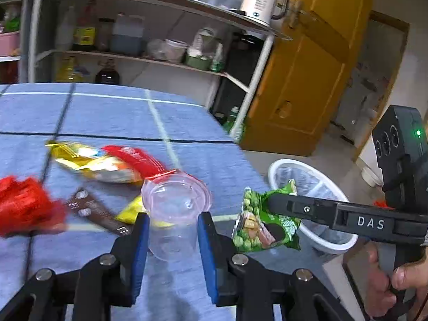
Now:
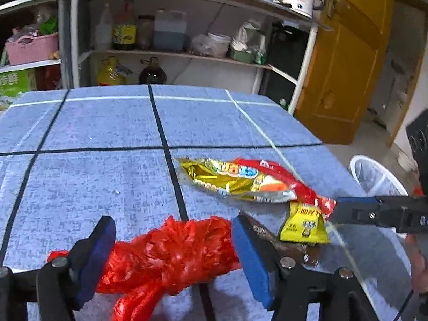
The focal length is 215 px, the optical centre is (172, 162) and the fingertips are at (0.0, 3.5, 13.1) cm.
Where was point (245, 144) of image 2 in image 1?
[134, 136]
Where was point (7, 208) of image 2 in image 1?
out of view
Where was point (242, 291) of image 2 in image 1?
[61, 253]
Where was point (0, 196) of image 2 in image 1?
out of view
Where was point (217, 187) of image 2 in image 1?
[70, 165]
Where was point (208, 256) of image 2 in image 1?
[15, 206]
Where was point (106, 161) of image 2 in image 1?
[8, 142]
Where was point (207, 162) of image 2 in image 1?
[71, 145]
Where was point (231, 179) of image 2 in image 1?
[83, 159]
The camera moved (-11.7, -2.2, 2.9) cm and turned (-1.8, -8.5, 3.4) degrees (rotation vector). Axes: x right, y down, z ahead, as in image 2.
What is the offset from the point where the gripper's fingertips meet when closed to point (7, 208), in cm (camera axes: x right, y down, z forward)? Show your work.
Same point in image 1: out of view, so can't triangulate
Depth by eye ≈ 16.0 cm
Right of the camera ≈ -16.0 cm
Down from the camera ≈ 4.5 cm
From the fingertips = (right, down, depth) - fingertips = (-16.0, 4.5, 16.0) - (0.0, 3.5, 13.1) = (-16.0, 1.0, 2.9) cm
Between the fingers? no
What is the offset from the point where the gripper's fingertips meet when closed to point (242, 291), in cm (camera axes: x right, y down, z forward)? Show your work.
Same point in image 1: (61, 253)
Lens distortion: too large to triangulate
Depth by eye ≈ 13.5 cm
Right of the camera ≈ 5.3 cm
Down from the camera ≈ 9.8 cm
From the fingertips = (right, down, depth) - fingertips = (5.3, 9.8, 13.5) - (0.0, 3.5, 13.1) = (5.3, 6.3, 0.4) cm
Between the fingers? no
